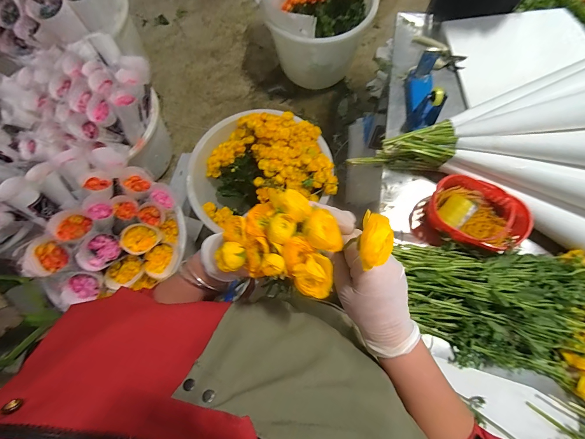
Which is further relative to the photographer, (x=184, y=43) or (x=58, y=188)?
(x=184, y=43)

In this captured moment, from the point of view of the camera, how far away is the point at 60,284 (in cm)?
96.2

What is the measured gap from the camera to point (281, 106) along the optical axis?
180.1 centimetres

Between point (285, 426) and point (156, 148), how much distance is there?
152.4 centimetres

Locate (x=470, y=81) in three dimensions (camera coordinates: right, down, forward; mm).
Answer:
(514, -396, 834)

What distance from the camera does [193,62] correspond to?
6.344ft

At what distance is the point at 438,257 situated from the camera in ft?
2.194

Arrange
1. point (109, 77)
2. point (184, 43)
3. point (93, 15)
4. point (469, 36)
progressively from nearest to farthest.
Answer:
1. point (469, 36)
2. point (109, 77)
3. point (93, 15)
4. point (184, 43)

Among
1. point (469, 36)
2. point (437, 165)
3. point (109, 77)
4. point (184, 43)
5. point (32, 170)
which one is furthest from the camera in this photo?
point (184, 43)

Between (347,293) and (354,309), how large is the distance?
0.055 feet

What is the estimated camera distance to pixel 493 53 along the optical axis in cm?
84.8

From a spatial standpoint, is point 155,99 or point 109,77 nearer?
point 109,77

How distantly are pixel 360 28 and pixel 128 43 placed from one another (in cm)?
114.4

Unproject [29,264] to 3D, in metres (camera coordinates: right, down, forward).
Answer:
(-0.931, 0.158, 1.023)

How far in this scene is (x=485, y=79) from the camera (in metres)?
0.825

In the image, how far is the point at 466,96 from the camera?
2.698 feet

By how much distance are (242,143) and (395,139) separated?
69.7 centimetres

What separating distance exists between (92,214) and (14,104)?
609 mm

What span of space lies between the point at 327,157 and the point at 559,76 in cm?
67.9

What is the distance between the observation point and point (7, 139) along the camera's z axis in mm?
1186

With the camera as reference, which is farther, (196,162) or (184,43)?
(184,43)

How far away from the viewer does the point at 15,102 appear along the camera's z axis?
116.2cm

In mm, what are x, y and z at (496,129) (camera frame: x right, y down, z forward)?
(481, -212, 683)
